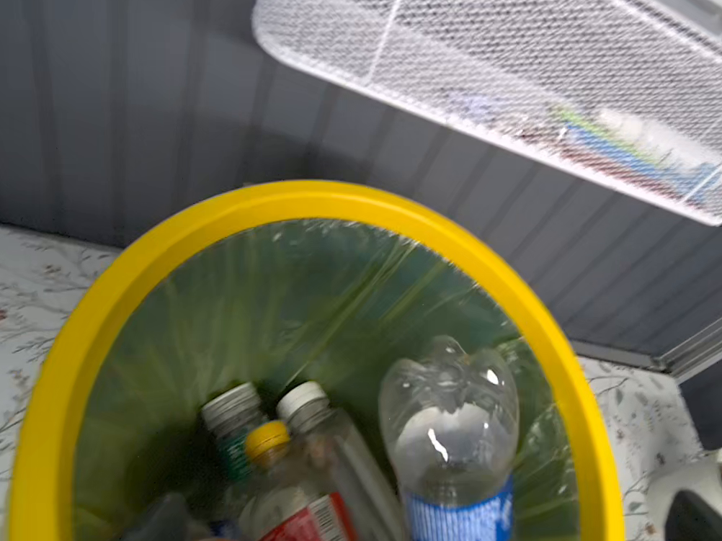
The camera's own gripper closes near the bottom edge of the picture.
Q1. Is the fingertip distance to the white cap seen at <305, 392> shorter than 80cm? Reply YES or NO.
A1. YES

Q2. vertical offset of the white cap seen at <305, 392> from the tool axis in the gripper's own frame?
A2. Down 18.9cm

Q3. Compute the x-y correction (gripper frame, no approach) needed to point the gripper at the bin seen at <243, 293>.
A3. Left 10.8cm, down 7.2cm

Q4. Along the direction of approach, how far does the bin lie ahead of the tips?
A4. Around 19.7cm

